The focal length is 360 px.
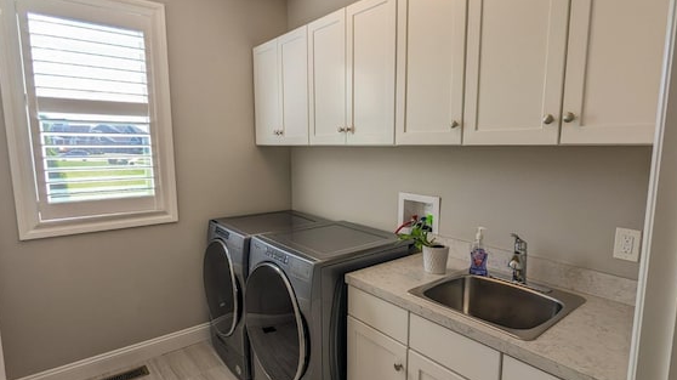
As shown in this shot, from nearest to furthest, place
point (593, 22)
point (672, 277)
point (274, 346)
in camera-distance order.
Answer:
1. point (672, 277)
2. point (593, 22)
3. point (274, 346)

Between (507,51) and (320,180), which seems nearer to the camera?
(507,51)

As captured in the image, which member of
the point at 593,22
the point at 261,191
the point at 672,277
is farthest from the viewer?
the point at 261,191

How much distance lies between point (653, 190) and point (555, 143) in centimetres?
83

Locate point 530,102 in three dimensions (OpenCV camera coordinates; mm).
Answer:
(650, -295, 1215)

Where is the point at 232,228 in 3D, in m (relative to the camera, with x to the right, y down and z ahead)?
(-0.66, 0.24, 2.26)

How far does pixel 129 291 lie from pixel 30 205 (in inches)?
29.8

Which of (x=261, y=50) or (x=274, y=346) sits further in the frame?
(x=261, y=50)

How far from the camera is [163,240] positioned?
8.16 feet

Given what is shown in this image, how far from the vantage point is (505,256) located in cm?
162

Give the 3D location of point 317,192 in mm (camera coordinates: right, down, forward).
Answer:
(-159, 19, 2741)

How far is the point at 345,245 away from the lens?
1.84 meters

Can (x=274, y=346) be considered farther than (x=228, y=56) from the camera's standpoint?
No

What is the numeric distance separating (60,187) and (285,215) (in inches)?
54.5

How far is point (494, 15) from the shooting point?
4.20 ft

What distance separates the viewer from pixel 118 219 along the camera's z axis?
7.58 feet

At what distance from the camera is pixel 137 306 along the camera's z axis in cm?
243

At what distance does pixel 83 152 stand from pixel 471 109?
2158 mm

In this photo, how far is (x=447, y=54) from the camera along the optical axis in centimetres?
144

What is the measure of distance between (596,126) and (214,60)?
2.33 metres

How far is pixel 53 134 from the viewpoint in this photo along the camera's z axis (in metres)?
2.06

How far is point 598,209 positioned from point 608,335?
1.57ft

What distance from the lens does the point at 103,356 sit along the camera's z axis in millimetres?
2323
